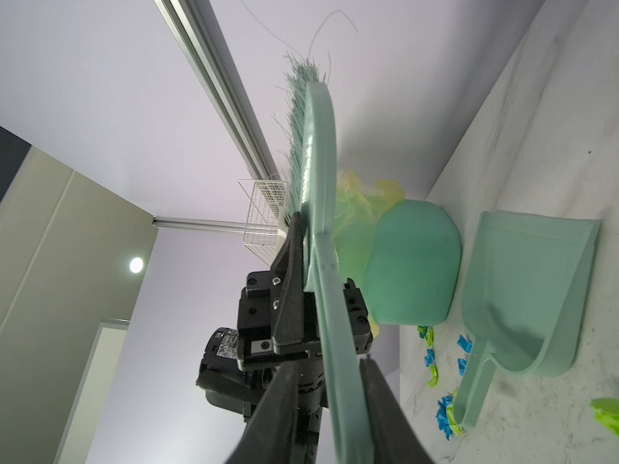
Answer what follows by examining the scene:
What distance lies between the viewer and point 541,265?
217mm

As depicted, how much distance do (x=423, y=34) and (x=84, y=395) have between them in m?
1.47

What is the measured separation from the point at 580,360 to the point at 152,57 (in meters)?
0.57

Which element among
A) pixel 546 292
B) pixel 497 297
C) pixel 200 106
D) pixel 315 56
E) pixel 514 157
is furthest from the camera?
pixel 200 106

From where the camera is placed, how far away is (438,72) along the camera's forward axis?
1.094ft

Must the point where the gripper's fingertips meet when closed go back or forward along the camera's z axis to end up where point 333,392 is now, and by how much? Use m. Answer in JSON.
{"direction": "back", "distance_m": 0.017}

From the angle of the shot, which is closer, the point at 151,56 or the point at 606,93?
the point at 606,93

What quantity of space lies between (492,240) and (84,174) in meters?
1.02

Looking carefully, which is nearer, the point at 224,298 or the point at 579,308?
the point at 579,308

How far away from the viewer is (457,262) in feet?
1.25

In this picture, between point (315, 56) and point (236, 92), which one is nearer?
point (315, 56)

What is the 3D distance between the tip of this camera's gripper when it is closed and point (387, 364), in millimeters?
825

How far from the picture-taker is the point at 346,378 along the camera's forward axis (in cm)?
7.7

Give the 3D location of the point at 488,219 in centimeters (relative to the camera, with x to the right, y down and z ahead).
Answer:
(21.5, -1.5, 30.1)

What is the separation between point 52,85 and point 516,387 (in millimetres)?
787

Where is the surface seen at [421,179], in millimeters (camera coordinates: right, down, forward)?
(246, -109, 558)

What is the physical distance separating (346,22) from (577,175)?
0.27 metres

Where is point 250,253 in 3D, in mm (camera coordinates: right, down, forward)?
(-214, 71, 982)

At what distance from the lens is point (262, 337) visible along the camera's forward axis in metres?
0.20

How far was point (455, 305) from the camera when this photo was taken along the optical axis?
394 mm

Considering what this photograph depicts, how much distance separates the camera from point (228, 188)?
0.73m

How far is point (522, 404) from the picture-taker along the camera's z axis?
0.24 m

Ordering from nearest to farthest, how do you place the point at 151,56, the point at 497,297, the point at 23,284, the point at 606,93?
the point at 606,93 < the point at 497,297 < the point at 151,56 < the point at 23,284

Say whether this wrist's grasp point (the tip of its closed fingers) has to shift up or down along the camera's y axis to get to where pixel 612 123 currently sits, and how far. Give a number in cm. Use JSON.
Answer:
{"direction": "up", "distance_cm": 11.5}

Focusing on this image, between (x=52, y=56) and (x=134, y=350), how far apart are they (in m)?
0.83

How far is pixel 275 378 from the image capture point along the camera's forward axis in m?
0.08

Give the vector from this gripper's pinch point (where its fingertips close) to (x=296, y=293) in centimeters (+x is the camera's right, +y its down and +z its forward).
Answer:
(-1.2, -1.2, 7.1)
